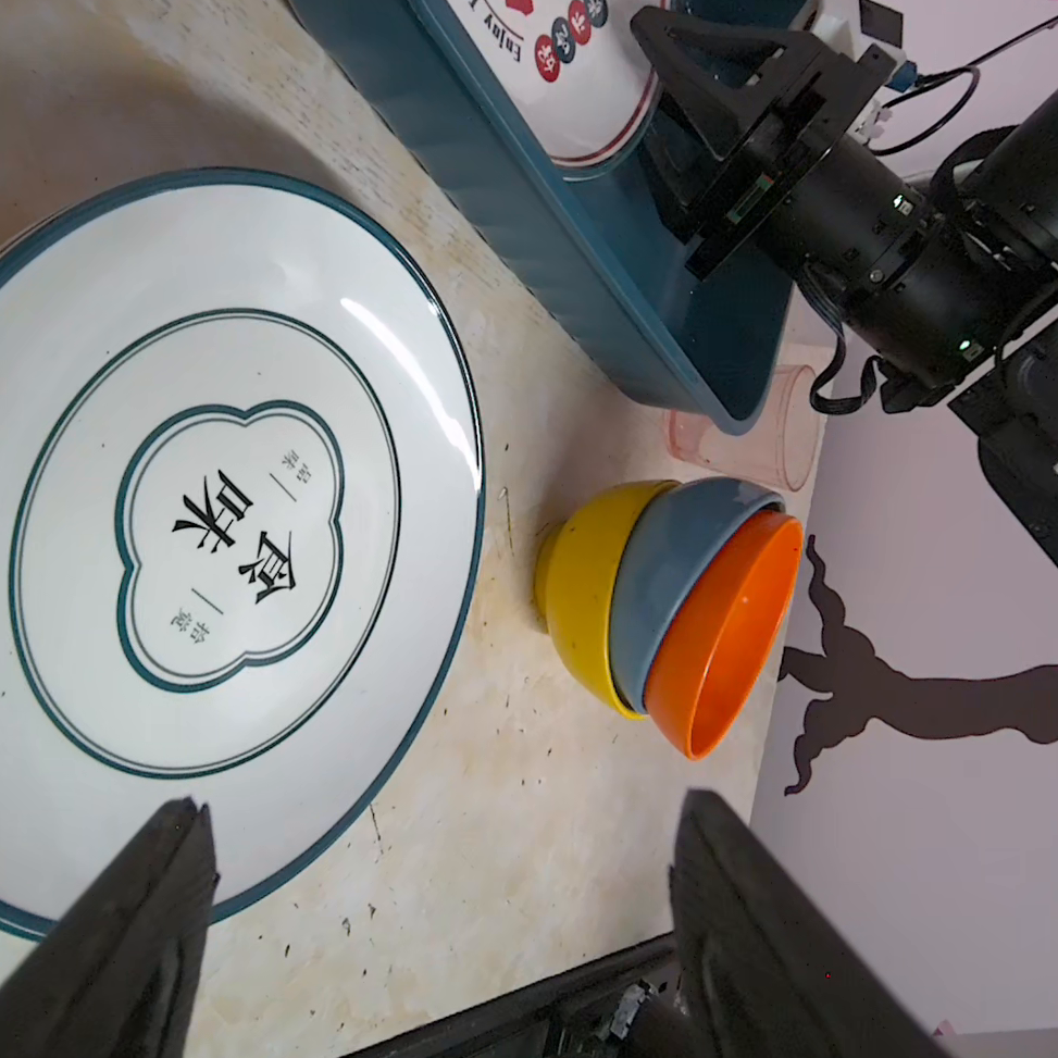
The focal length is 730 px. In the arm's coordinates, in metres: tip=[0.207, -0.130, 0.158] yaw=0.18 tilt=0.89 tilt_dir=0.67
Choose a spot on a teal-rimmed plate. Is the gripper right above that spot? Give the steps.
Teal-rimmed plate: at (159, 538)
Spot straight below the gripper: (26, 604)
Gap right in the image ≈ 0.036 m
Gap up in the image ≈ 0.010 m
Image right, in the arm's axes = (cos(yaw), sin(yaw)) = (cos(0.18), sin(0.18)) = (0.984, 0.179)
Image up, in the arm's axes = (-sin(yaw), cos(yaw)) = (-0.179, 0.984)
Move = gap right × image right + gap up × image up = 0.036 × (0.984, 0.179) + 0.010 × (-0.179, 0.984) = (0.034, 0.016) m
Target = tip + move = (0.207, -0.130) + (0.034, 0.016) = (0.241, -0.114) m
Length of the move = √(0.034² + 0.016²) = 0.038 m
Lined up (within 0.02 m)? 0.038 ≥ 0.02, so no
